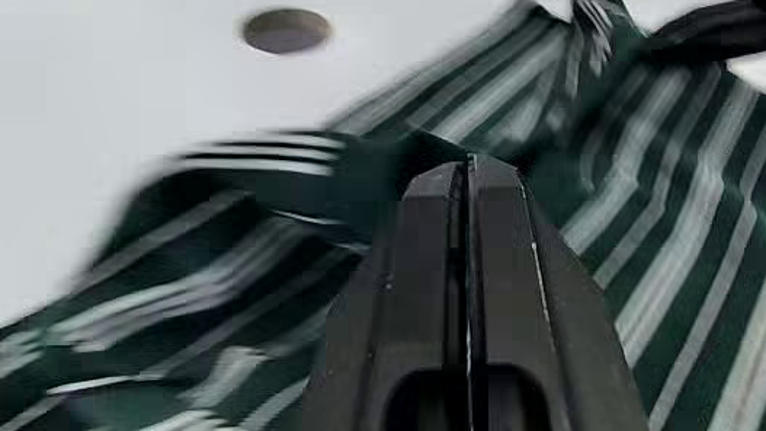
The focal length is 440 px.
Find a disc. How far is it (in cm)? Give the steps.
Position in the image: (288, 29)
Opposite edges: (242, 32), (332, 32)
Apparent size = 332 − 242 = 90 px
Actual size ≈ 6.3 cm
Depth = focal length × actual size / apparent size = 440 × 6.3 / 90 = 30.8 cm
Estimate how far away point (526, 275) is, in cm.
6.2
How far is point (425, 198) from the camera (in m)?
0.08
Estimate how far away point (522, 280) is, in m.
0.06
